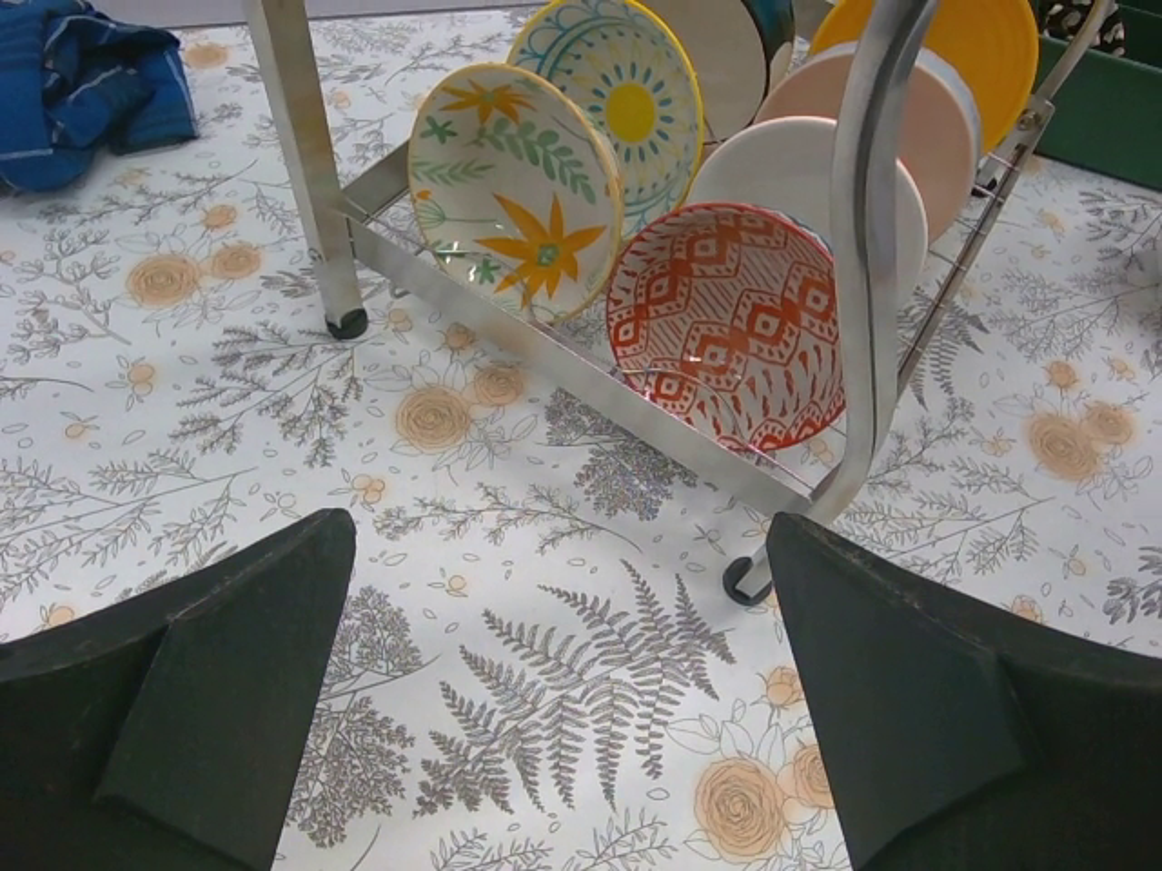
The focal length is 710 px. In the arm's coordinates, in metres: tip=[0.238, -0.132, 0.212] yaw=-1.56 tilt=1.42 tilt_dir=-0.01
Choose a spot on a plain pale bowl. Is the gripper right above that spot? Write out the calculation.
Plain pale bowl: pixel (776, 164)
Spot straight below the gripper: (506, 707)
Gap right in the picture ≈ 0.104 m
Gap up in the picture ≈ 0.213 m
Picture right, in the arm's axes = (cos(yaw), sin(yaw)) = (cos(-1.56), sin(-1.56)) = (0.011, -1.000)
Picture up, in the arm's axes = (-sin(yaw), cos(yaw)) = (1.000, 0.011)
Move = gap right × picture right + gap up × picture up = 0.104 × (0.011, -1.000) + 0.213 × (1.000, 0.011) = (0.214, -0.102) m
Goal = tip + move = (0.238, -0.132) + (0.214, -0.102) = (0.452, -0.234) m
Distance to move = √(0.214² + (-0.102)²) = 0.237 m
Lined up (within 0.02 m)? 0.237 ≥ 0.02, so no
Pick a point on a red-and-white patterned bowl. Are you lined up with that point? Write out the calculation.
Red-and-white patterned bowl: pixel (719, 303)
Spot straight below the gripper: (506, 707)
Gap right in the picture ≈ 0.089 m
Gap up in the picture ≈ 0.171 m
Picture right, in the arm's axes = (cos(yaw), sin(yaw)) = (cos(-1.56), sin(-1.56)) = (0.011, -1.000)
Picture up, in the arm's axes = (-sin(yaw), cos(yaw)) = (1.000, 0.011)
Move = gap right × picture right + gap up × picture up = 0.089 × (0.011, -1.000) + 0.171 × (1.000, 0.011) = (0.172, -0.087) m
Goal = tip + move = (0.238, -0.132) + (0.172, -0.087) = (0.410, -0.219) m
Distance to move = √(0.172² + (-0.087)²) = 0.193 m
Lined up (within 0.02 m)? 0.193 ≥ 0.02, so no
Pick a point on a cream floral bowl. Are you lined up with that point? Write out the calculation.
Cream floral bowl: pixel (514, 185)
Spot straight below the gripper: (506, 707)
Gap right in the picture ≈ -0.012 m
Gap up in the picture ≈ 0.244 m
Picture right, in the arm's axes = (cos(yaw), sin(yaw)) = (cos(-1.56), sin(-1.56)) = (0.011, -1.000)
Picture up, in the arm's axes = (-sin(yaw), cos(yaw)) = (1.000, 0.011)
Move = gap right × picture right + gap up × picture up = -0.012 × (0.011, -1.000) + 0.244 × (1.000, 0.011) = (0.244, 0.015) m
Goal = tip + move = (0.238, -0.132) + (0.244, 0.015) = (0.482, -0.117) m
Distance to move = √(0.244² + 0.015²) = 0.244 m
Lined up (within 0.02 m)? 0.244 ≥ 0.02, so no
